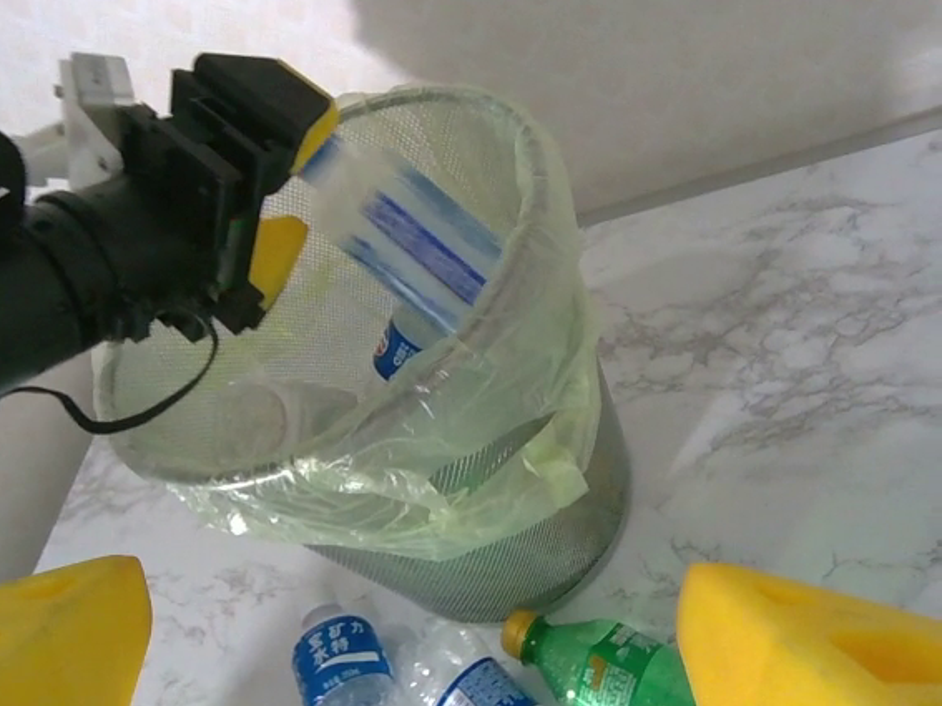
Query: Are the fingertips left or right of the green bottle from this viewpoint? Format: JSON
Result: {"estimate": "left"}
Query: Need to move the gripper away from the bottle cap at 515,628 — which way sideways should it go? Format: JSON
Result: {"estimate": "left"}
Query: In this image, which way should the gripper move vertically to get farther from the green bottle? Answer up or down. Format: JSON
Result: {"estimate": "up"}
